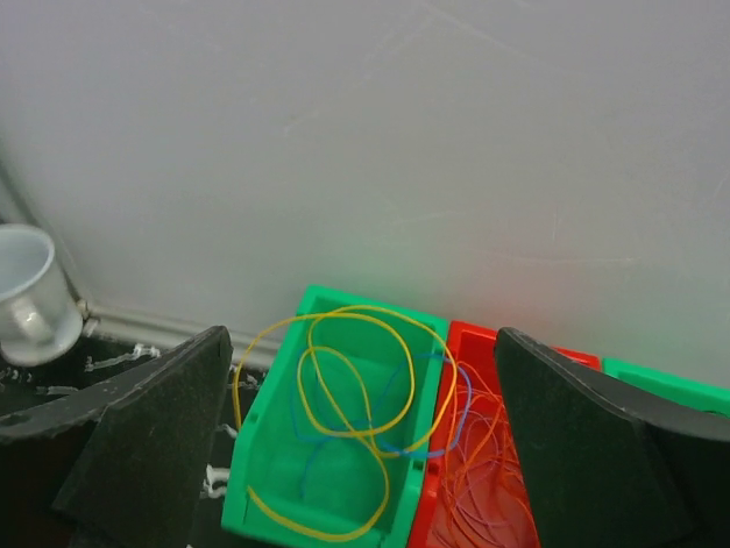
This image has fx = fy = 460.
the surface at <417, 497> ↔ the surface at <185, 461> distance	203 mm
excess range of the surface at <32, 393> relative to the surface at <380, 511>	74 mm
the surface at <197, 62> compared to the surface at <185, 461>, nearer	the surface at <185, 461>
the surface at <449, 438> camera range	294 mm
lens-to-surface at <34, 52> distance	294 mm
the surface at <417, 497> depth value	277 mm
line length the surface at <380, 511> to the surface at <32, 393>	306 mm
